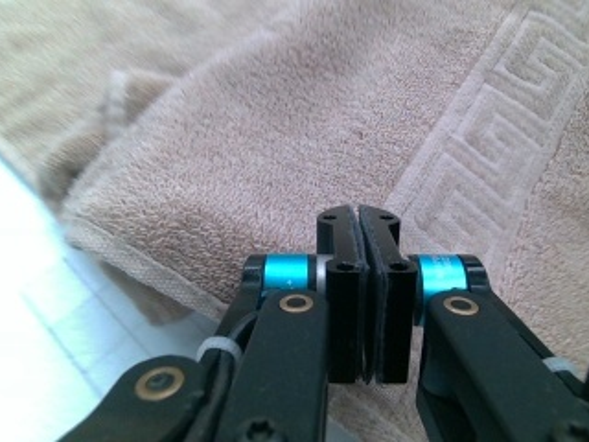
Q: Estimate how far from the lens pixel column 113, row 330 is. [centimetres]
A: 15.9
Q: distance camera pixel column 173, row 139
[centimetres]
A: 13.6
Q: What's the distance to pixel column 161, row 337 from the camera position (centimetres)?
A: 15.7
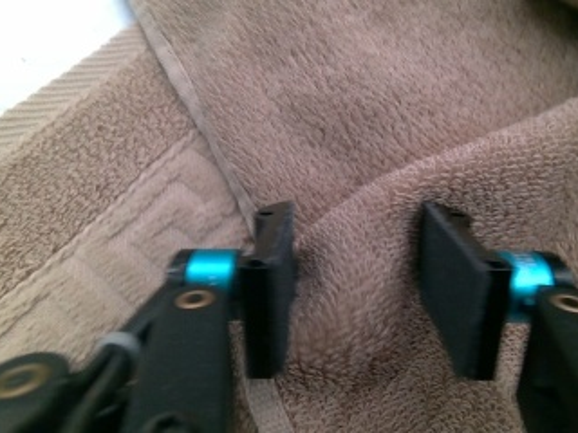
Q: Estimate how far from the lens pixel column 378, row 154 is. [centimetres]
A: 12.7
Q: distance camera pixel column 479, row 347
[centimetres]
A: 7.2
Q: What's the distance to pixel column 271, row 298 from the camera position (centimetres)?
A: 7.6
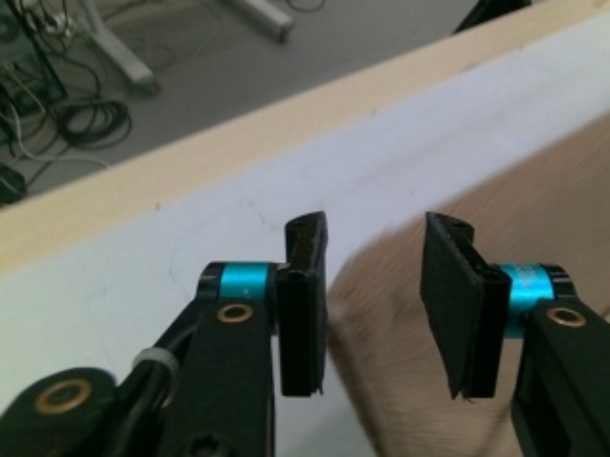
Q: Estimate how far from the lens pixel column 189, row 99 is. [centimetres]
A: 139.1
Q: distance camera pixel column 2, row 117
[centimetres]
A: 127.9
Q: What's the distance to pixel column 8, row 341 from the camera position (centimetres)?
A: 25.1
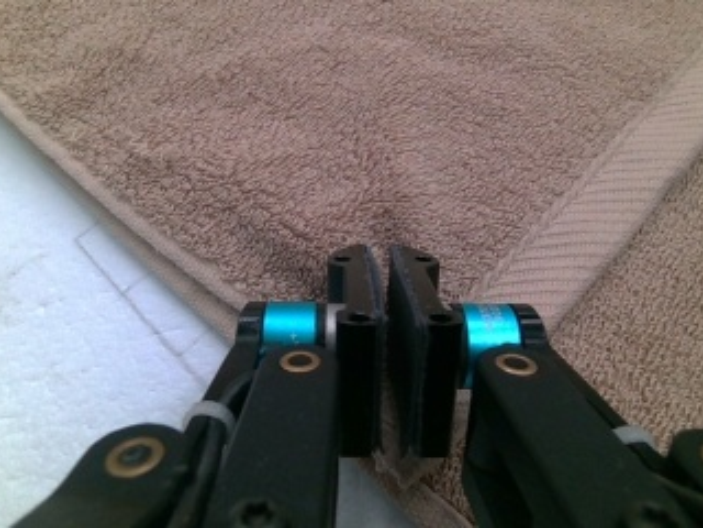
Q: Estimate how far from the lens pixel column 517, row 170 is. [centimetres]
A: 13.5
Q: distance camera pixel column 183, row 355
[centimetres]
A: 11.3
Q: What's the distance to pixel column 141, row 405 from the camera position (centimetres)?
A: 10.6
